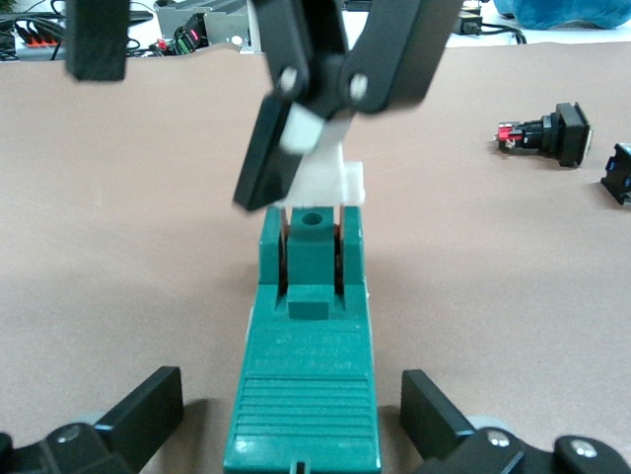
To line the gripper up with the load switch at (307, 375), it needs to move 0.7 cm right.
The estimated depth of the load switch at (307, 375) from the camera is 11.9 cm.
